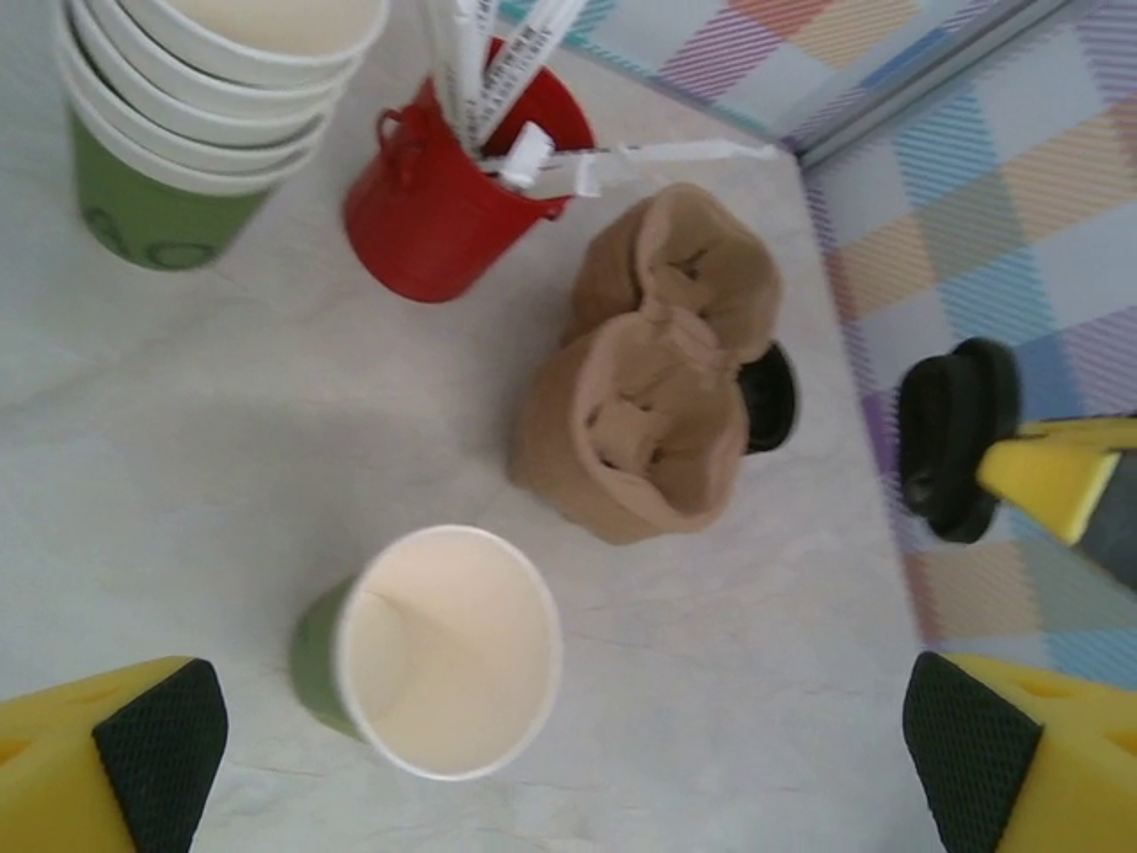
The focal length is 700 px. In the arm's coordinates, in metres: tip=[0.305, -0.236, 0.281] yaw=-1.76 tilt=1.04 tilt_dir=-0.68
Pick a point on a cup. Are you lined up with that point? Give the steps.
Cup: pixel (448, 651)
Where the gripper would land if it went straight down: (163, 718)
Offset right in the image ~ 0.109 m
Offset up in the image ~ 0.030 m
Image right, in the arm's axes = (cos(yaw), sin(yaw)) = (cos(-1.76), sin(-1.76)) = (-0.188, -0.982)
Image up, in the arm's axes = (-sin(yaw), cos(yaw)) = (0.982, -0.188)
Move = offset right * image right + offset up * image up = 0.109 * (-0.188, -0.982) + 0.030 * (0.982, -0.188) = (0.009, -0.113) m
Target = tip + move = (0.305, -0.236) + (0.009, -0.113) = (0.314, -0.349) m
Length of the move = sqrt(0.009**2 + (-0.113)**2) = 0.113 m
Lined up (within 0.02 m)? 0.113 >= 0.02, so no
